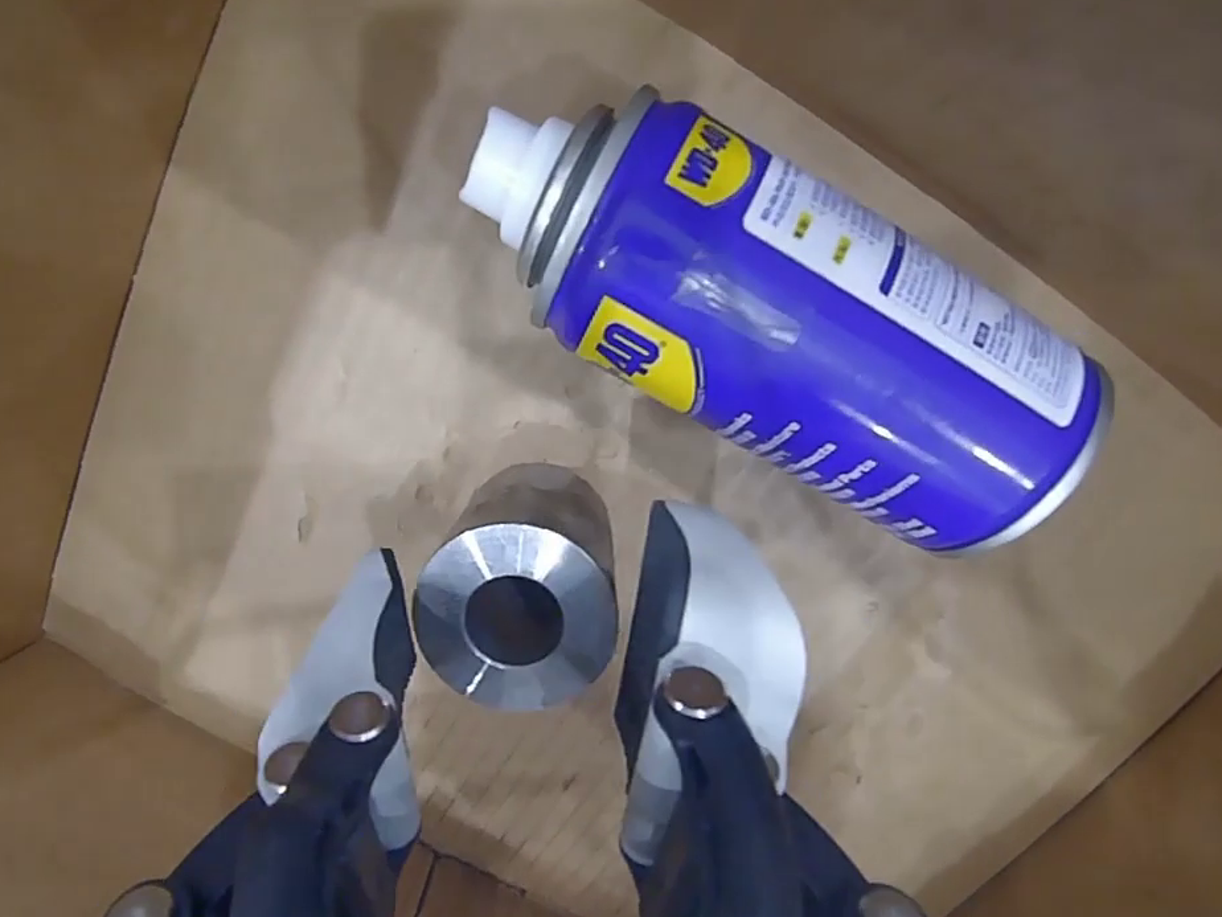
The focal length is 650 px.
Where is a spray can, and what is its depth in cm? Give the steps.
Position in the image: (817, 340)
Edge pixels: (708, 427), (844, 193)
Apparent span = sqrt((844 - 708)**2 + (427 - 193)**2) = 271 px
Actual span ~ 4.7 cm
Distance = focal length * actual span / apparent span = 650 * 4.7 / 271 = 11.3 cm
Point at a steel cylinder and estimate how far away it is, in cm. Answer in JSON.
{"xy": [509, 615], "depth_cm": 10.7}
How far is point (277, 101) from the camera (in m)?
0.140
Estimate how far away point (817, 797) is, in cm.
18.4
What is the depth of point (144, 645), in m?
0.190
